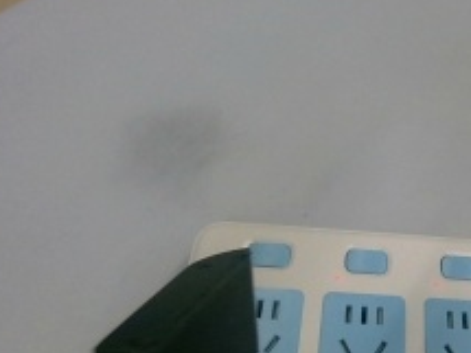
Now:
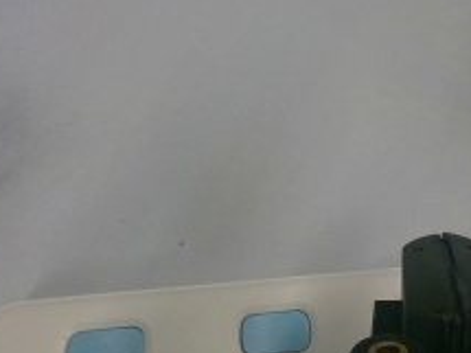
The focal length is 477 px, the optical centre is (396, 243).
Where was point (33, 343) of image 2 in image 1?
[230, 244]
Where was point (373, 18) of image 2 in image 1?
[446, 91]
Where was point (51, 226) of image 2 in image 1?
[228, 193]
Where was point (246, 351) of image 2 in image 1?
[348, 268]
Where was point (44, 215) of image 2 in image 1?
[225, 186]
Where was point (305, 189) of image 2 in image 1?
[388, 193]
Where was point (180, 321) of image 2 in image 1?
[312, 246]
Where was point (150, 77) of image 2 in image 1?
[296, 112]
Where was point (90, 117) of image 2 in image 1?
[258, 132]
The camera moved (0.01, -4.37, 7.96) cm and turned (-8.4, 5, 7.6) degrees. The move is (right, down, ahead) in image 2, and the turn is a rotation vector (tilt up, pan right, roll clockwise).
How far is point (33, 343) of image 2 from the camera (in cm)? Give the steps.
In image 1: (230, 244)
Lens distortion: small
Corrected for the turn = (230, 244) rotated by (8.4, -5, -7.6) degrees = (177, 198)
Disparity in y = 198 − 343 = -145 px
Pixels from centre = 198 − 243 = -45 px
Depth = (focal length × move down − pixels from centre × move ahead) / disparity = (477 × (-4.37) − (-45) × 7.96) / (-145) = (-2084.49 − (-358.2)) / (-145) = -1726.29 / (-145) = 11.9 cm
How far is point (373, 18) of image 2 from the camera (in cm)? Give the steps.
In image 1: (446, 91)
Lens distortion: small
Corrected for the turn = (446, 91) rotated by (8.4, -5, -7.6) degrees = (380, 8)
Disparity in y = 8 − 18 = -10 px
Pixels from centre = 8 − 243 = -235 px
Depth = (focal length × move down − pixels from centre × move ahead) / disparity = (477 × (-4.37) − (-235) × 7.96) / (-10) = (-2084.49 − (-1870.6)) / (-10) = -213.89 / (-10) = 21.4 cm
